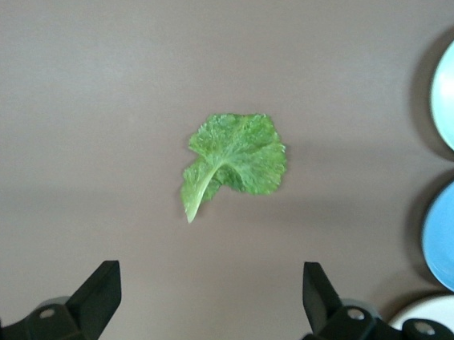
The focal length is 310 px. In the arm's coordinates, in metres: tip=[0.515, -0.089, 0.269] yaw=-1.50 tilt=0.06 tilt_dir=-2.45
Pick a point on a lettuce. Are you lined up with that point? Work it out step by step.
Lettuce: at (240, 150)
Going straight down, the gripper lands at: (217, 181)
Gap right in the image: about 0.031 m
Gap up in the image: about 0.043 m
Image right, in the arm's axes = (cos(yaw), sin(yaw)) = (cos(-1.50), sin(-1.50)) = (0.071, -0.997)
Image up, in the arm's axes = (-sin(yaw), cos(yaw)) = (0.997, 0.071)
Move = gap right * image right + gap up * image up = 0.031 * (0.071, -0.997) + 0.043 * (0.997, 0.071) = (0.045, -0.028) m
Goal = tip + move = (0.515, -0.089) + (0.045, -0.028) = (0.560, -0.117) m
Distance to move = sqrt(0.045^2 + (-0.028)^2) = 0.053 m
Lined up (within 0.02 m)? 0.053 >= 0.02, so no
